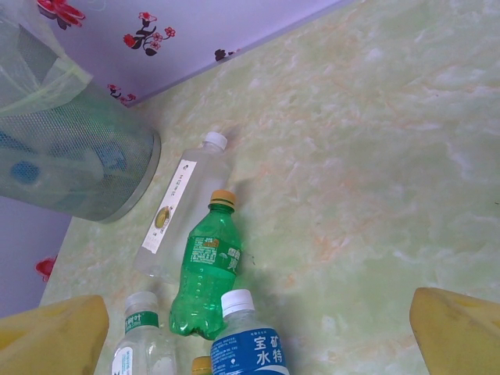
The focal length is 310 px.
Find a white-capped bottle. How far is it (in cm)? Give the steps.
Position in the image: (201, 172)
Opposite edges: (154, 276), (220, 134)
Span in the image = √((220 − 154)² + (276 − 134)²) = 157 px
Physical span ≈ 20.0 cm
Depth = focal length × physical span / span in the image = 310 × 20.0 / 157 = 39.5 cm
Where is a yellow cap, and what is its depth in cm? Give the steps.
Position in the image: (221, 197)
Opposite edges: (212, 195), (234, 200)
Span in the image = √((234 − 212)² + (200 − 195)²) = 23 px
Physical span ≈ 2.7 cm
Depth = focal length × physical span / span in the image = 310 × 2.7 / 23 = 36.4 cm
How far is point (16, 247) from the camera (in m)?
0.632
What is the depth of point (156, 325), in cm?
36.3
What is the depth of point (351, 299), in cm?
27.0
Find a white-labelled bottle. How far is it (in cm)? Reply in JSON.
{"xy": [144, 351], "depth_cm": 32.4}
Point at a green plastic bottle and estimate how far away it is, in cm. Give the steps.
Position in the image: (212, 254)
Opposite edges: (193, 333), (227, 191)
Span in the image = √((227 − 193)² + (333 − 191)²) = 146 px
Physical span ≈ 15.5 cm
Depth = focal length × physical span / span in the image = 310 × 15.5 / 146 = 32.9 cm
